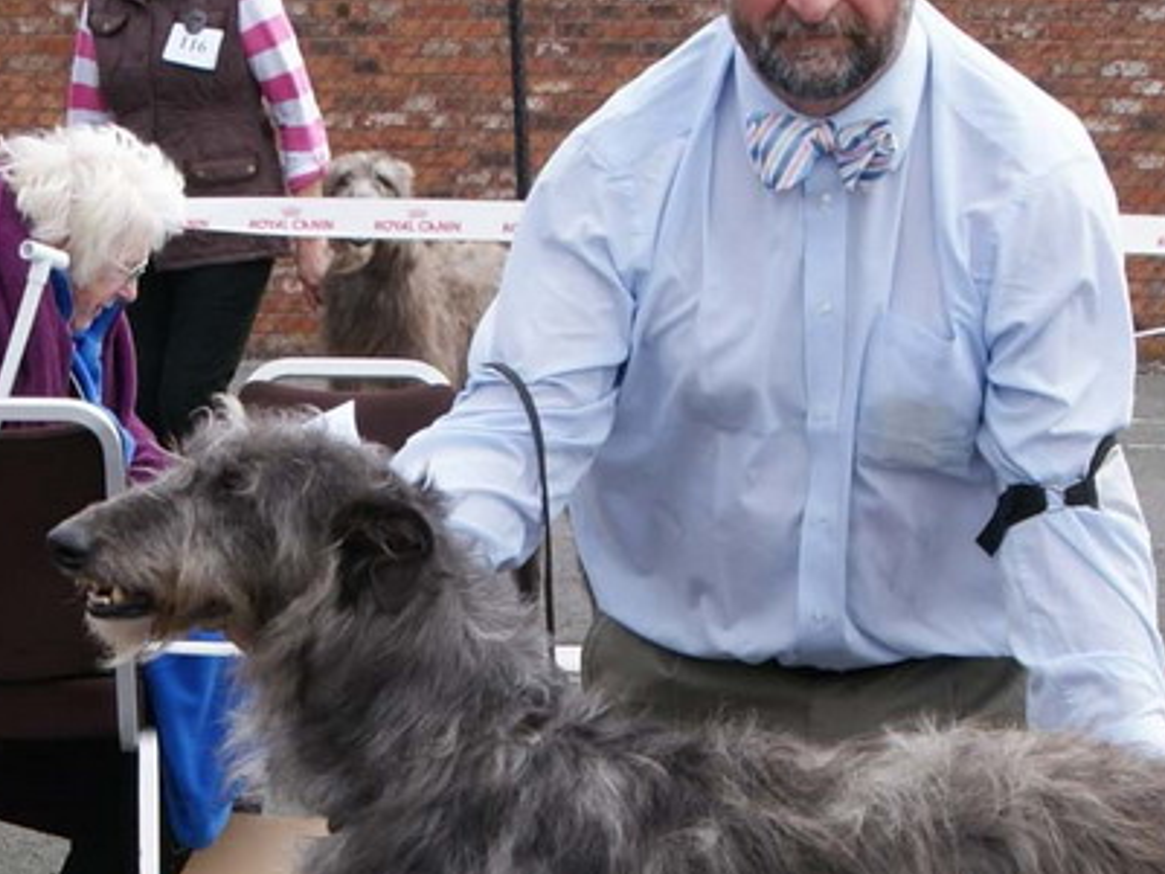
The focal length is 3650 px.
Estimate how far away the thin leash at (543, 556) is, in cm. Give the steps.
Edges: (514, 368), (553, 660)
True size ≈ 35.4 cm
Size in the image = √((553 − 514)² + (660 − 368)²) = 295 px
Distance = focal length × true size / size in the image = 3650 × 35.4 / 295 = 438.0 cm
